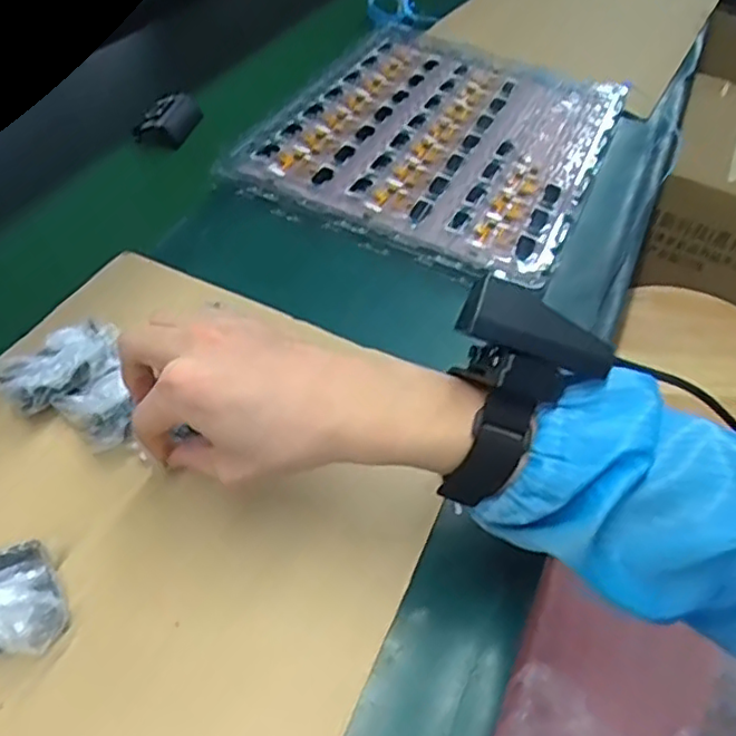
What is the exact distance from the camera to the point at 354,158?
2.093 ft

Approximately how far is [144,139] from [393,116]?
0.247 metres

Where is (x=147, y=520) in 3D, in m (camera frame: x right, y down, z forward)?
(-0.126, 0.087, 0.396)

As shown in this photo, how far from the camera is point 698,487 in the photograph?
0.312 metres

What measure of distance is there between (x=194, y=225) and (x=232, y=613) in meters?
0.359

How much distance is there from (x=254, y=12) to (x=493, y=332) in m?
1.536

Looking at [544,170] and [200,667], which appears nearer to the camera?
[200,667]

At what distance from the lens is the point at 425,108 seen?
0.718 metres

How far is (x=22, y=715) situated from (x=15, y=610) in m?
0.050

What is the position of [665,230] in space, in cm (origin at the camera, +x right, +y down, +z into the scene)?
(52.1, -24.2, 121.4)

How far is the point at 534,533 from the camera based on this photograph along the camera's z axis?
328 mm

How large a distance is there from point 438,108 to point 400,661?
561 millimetres

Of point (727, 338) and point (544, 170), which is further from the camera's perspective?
point (727, 338)

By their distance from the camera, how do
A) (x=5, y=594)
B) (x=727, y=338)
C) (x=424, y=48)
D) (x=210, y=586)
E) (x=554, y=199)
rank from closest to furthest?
1. (x=5, y=594)
2. (x=210, y=586)
3. (x=554, y=199)
4. (x=424, y=48)
5. (x=727, y=338)

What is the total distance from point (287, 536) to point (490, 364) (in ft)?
0.532

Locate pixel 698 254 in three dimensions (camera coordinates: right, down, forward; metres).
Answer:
(0.585, -0.200, 1.224)

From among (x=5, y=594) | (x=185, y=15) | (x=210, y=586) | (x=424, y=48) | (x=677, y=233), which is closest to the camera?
(x=5, y=594)

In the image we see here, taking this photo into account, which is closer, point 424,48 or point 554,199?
point 554,199

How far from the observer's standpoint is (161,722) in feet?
1.101

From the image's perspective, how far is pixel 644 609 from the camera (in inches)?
13.13

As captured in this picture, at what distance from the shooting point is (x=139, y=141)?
679mm

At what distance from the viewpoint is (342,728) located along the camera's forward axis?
1.110ft

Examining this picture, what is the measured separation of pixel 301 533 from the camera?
15.79 inches
